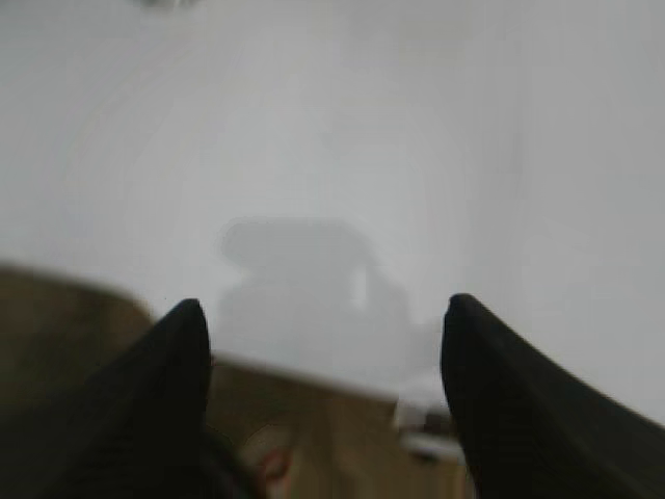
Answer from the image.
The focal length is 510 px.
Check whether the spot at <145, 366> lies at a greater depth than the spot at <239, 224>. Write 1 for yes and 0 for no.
0

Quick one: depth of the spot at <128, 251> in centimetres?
33.5 cm.

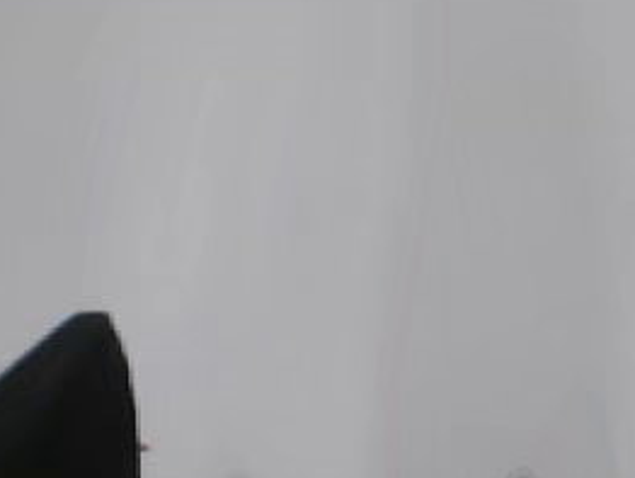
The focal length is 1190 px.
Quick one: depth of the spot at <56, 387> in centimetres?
10.4 cm.

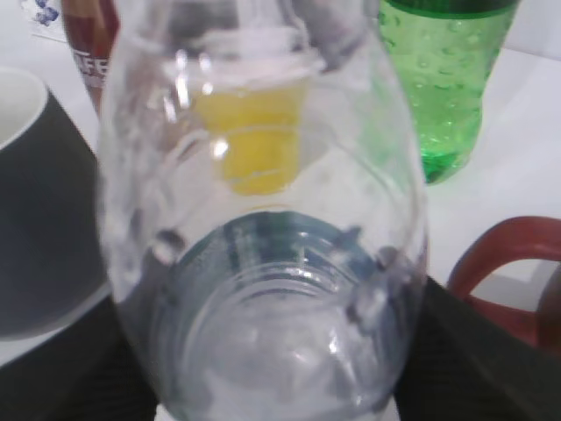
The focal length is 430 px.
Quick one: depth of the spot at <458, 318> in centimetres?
8.4 cm.

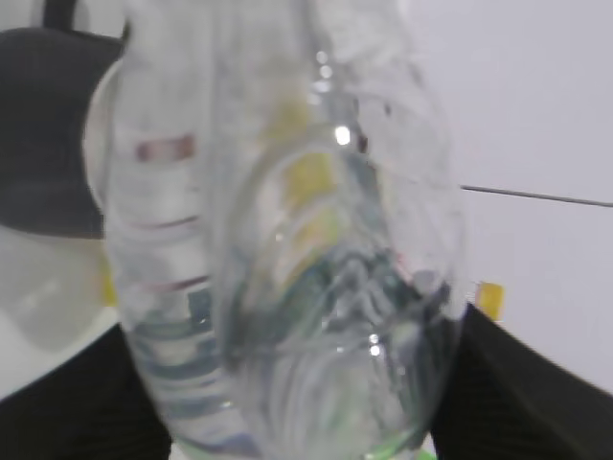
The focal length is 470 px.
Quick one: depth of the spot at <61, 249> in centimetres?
28.2 cm.

